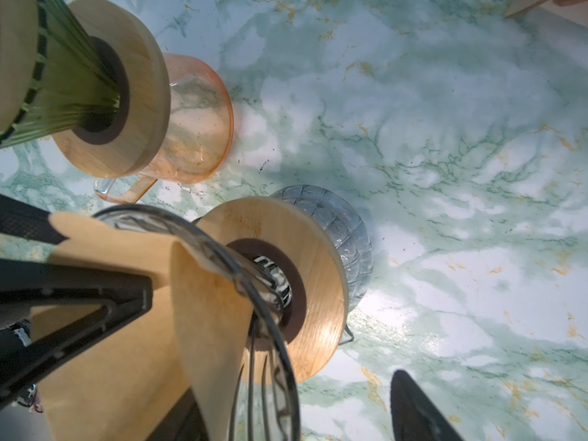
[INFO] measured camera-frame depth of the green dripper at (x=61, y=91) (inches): 5.3
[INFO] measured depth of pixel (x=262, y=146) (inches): 10.2
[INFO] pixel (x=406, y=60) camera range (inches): 8.2
